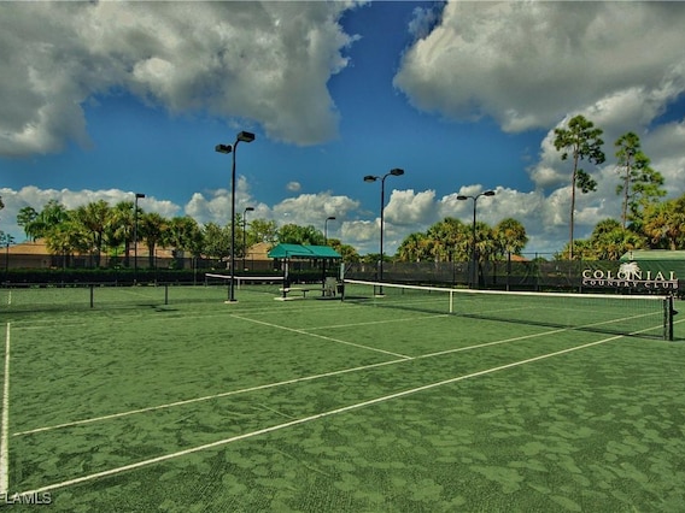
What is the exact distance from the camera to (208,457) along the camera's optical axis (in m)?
4.23

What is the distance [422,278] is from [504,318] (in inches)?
623

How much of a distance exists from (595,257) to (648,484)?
141 feet

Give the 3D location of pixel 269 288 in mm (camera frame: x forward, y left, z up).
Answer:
(33584, 5659, -2508)

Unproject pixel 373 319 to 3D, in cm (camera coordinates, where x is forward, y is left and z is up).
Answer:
(1515, -110, -225)

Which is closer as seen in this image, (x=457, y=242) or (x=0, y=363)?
(x=0, y=363)

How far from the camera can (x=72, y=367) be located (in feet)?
25.7

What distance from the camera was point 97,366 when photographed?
7913 millimetres

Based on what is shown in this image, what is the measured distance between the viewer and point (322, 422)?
16.9 feet

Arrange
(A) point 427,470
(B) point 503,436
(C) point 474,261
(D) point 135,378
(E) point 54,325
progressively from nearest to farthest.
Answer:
(A) point 427,470 < (B) point 503,436 < (D) point 135,378 < (E) point 54,325 < (C) point 474,261

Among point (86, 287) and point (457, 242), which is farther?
point (457, 242)

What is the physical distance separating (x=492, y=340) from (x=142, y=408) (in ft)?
27.8

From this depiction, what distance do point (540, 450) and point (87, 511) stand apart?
4.12 meters

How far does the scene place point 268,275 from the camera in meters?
42.8

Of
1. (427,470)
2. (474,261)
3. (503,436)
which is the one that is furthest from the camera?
(474,261)

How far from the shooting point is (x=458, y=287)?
3204 centimetres

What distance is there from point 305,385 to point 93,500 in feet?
11.5

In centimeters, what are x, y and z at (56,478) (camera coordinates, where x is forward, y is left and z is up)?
(384, 251, -196)

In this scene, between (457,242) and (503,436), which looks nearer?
(503,436)

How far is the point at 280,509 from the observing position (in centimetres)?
333

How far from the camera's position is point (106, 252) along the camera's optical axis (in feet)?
159

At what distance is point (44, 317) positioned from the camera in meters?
14.7

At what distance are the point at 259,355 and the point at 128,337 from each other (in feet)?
13.7
